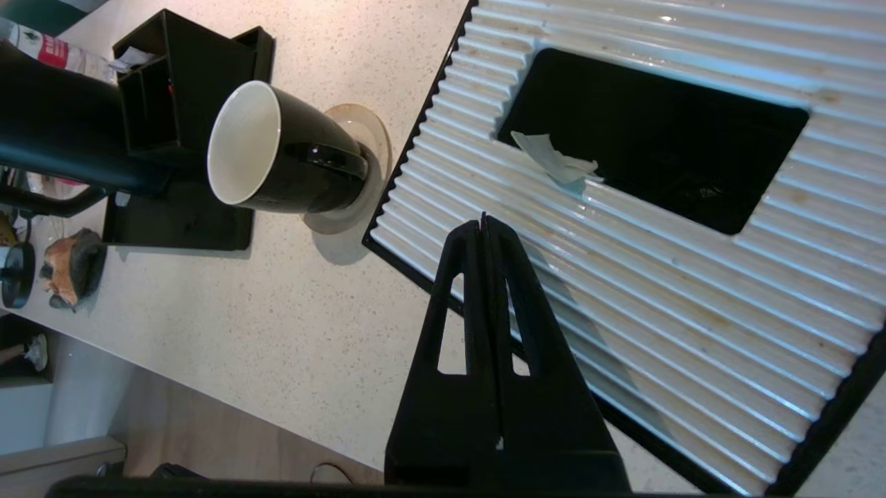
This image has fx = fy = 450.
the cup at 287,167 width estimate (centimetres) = 8.3
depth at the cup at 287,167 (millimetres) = 303
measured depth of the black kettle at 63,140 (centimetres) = 49.1
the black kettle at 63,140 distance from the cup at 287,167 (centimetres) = 37.5
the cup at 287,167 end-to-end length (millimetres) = 120
